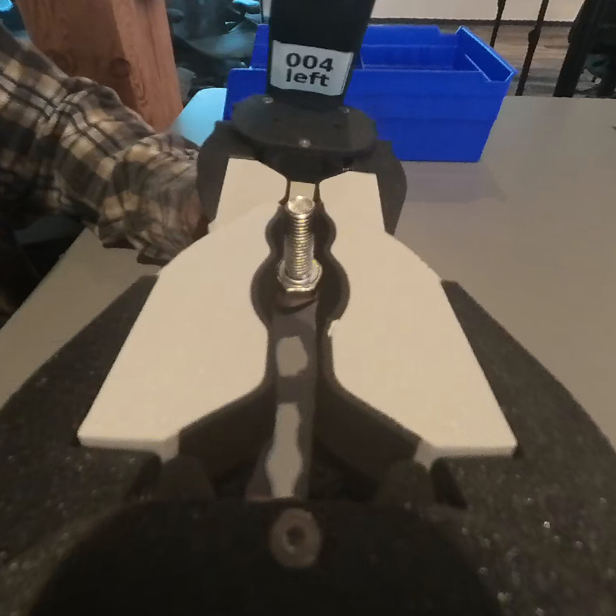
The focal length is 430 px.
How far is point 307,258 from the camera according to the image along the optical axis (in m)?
0.142

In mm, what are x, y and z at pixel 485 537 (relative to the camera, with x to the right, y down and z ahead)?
(20, 25, 55)

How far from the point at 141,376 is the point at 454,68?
62.8 centimetres

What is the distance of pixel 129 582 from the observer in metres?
0.051

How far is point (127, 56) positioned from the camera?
627mm

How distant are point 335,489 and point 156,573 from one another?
0.627ft

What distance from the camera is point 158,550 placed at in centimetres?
5.3

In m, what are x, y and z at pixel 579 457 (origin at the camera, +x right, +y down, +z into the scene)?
(0.039, 0.020, 0.067)

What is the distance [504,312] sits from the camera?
0.314 meters

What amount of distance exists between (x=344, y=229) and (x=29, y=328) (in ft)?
0.909

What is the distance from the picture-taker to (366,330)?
0.084 metres

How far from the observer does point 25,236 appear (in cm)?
43.6

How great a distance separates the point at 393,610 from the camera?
5.0 cm

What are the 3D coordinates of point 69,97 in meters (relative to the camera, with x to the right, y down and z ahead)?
(-0.211, -0.189, 0.352)

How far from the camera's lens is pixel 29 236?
43.7cm
